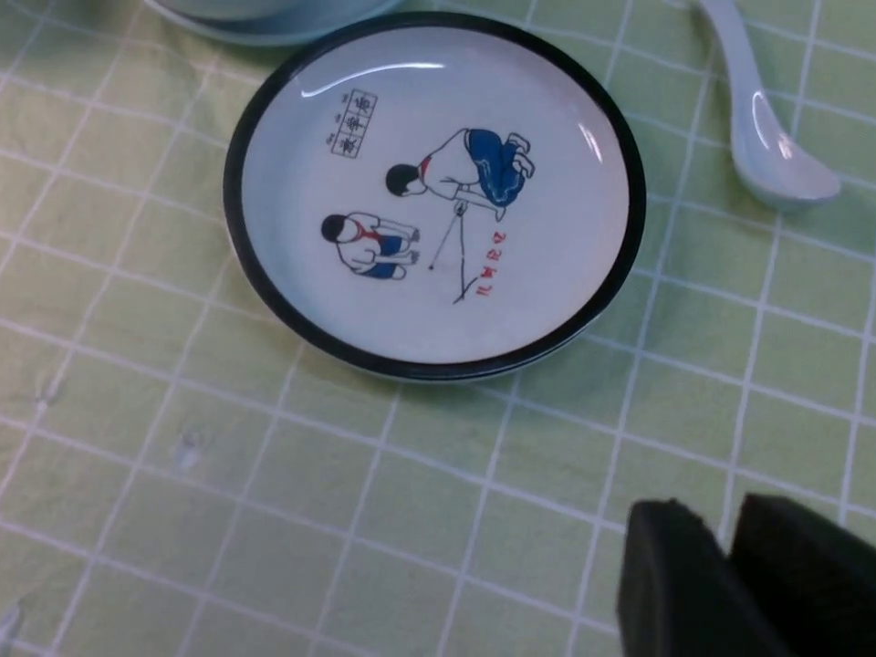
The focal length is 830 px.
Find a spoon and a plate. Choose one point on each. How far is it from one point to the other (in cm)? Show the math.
Spoon: at (787, 179), depth ≈ 38.3 cm
Plate: at (434, 199), depth ≈ 38.9 cm
Gap across the image ≈ 16.2 cm
Depth gap = 38.9 − 38.3 = 0.6 cm
Distance = √(gap across the image² + depth gap²) = √(16.2² + 0.6²) = 16.2 cm
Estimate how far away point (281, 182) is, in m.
0.39
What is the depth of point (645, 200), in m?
0.37
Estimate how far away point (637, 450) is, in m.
0.35
